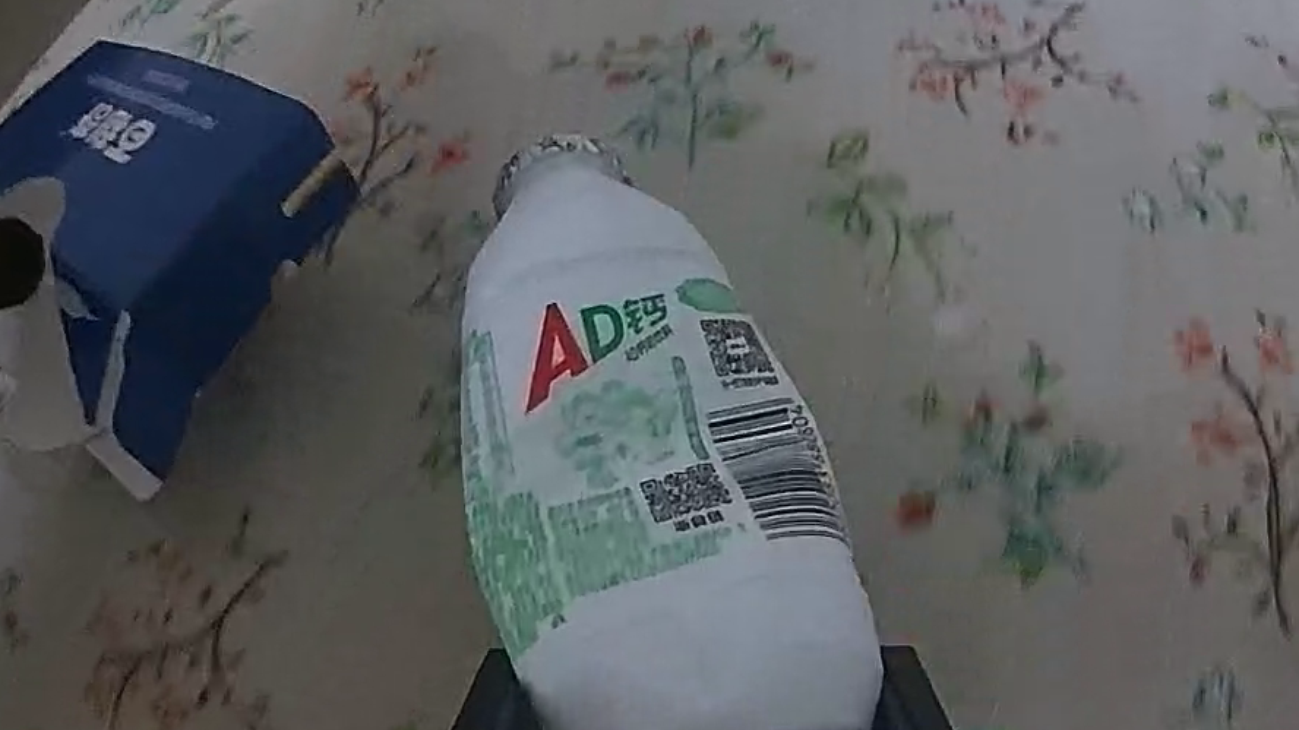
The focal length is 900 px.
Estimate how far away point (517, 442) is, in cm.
11.0
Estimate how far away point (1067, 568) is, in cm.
14.0
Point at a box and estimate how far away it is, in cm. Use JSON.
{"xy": [170, 177], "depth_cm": 13.1}
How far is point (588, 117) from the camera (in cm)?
18.7
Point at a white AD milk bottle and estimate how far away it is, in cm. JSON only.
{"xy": [654, 470], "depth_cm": 10.7}
